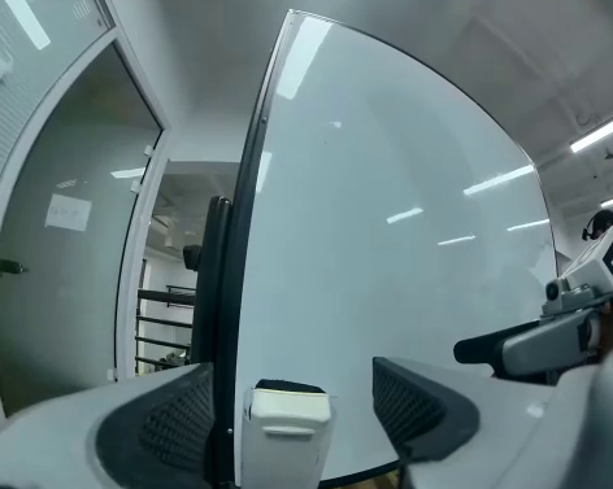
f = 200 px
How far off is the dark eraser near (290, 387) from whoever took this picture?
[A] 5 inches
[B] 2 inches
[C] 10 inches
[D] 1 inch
A
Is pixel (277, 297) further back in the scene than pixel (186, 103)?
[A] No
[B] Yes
A
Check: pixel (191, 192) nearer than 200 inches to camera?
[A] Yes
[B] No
A
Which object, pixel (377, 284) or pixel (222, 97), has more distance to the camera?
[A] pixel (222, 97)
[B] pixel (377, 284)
A
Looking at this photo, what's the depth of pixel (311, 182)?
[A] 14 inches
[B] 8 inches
B
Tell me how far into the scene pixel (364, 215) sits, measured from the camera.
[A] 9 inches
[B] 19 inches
A
